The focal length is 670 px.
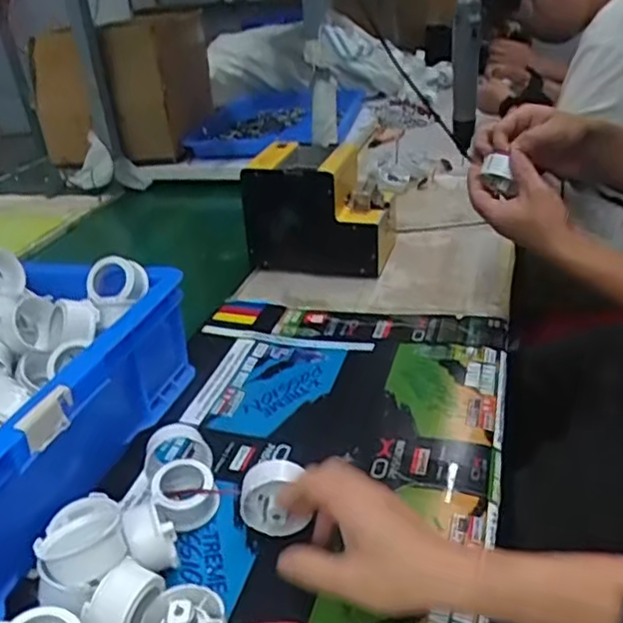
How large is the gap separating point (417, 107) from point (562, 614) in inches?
51.09

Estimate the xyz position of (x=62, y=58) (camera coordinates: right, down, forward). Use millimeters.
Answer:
(-455, -462, 1218)

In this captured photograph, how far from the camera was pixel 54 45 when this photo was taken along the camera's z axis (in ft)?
3.972

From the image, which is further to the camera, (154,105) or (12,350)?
(154,105)

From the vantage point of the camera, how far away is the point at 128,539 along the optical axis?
1.506 feet

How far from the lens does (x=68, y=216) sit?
118.0 centimetres

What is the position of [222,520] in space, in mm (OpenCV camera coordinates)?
(-70, 164, 524)

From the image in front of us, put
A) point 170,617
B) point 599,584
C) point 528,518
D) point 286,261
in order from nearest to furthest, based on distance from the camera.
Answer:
point 599,584 → point 170,617 → point 528,518 → point 286,261

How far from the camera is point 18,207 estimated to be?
127.8 centimetres

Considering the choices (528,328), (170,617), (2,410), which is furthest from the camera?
(528,328)

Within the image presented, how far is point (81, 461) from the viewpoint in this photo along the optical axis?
0.578 m

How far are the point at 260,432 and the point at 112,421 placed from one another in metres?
0.133

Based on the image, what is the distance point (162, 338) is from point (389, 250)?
380 millimetres

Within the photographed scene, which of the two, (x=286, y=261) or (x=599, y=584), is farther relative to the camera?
(x=286, y=261)

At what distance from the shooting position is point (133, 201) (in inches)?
54.01

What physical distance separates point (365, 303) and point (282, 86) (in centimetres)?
102.4

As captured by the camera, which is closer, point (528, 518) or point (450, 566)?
point (450, 566)

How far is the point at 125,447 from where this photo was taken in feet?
1.976

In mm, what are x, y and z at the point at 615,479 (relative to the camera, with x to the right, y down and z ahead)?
(329, 182, 722)

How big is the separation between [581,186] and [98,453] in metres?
0.944

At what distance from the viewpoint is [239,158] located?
4.330 ft

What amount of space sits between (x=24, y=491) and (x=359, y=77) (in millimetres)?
1335

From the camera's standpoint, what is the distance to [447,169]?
1.207m
